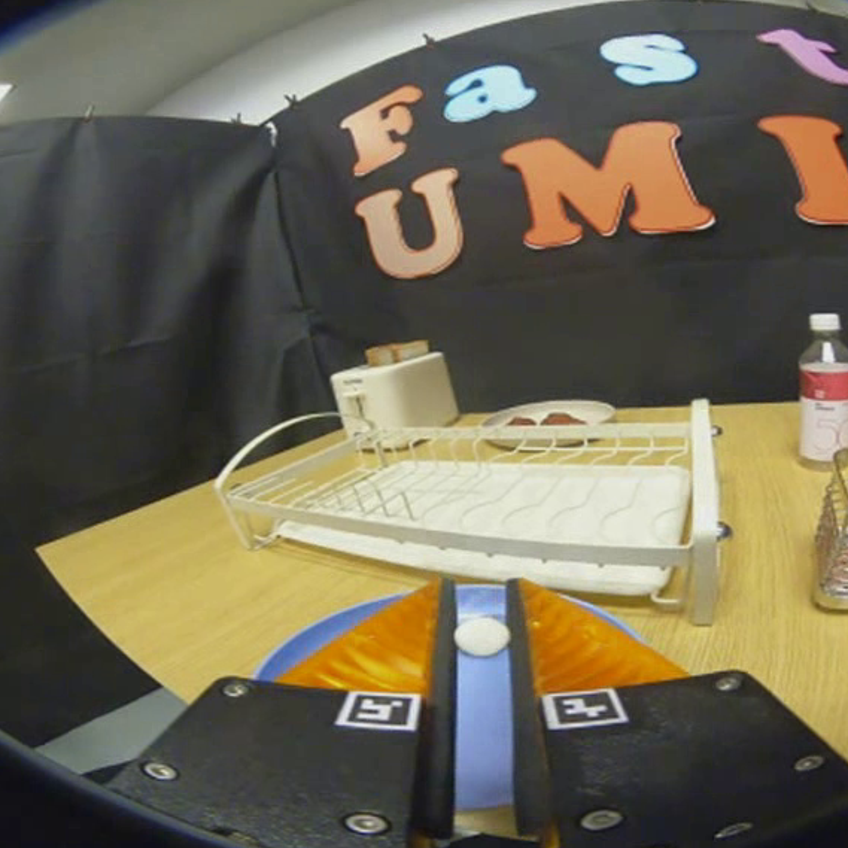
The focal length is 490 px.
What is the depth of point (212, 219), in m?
0.95
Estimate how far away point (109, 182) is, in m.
0.73
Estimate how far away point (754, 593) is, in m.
0.27
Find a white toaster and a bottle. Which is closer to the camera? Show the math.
White toaster: at (397, 389), depth ≈ 69.6 cm
Bottle: at (829, 392), depth ≈ 36.5 cm
Comparison: 36.5 < 69.6
Closer to the camera: bottle
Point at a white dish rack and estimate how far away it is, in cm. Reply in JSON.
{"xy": [479, 505], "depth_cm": 46.8}
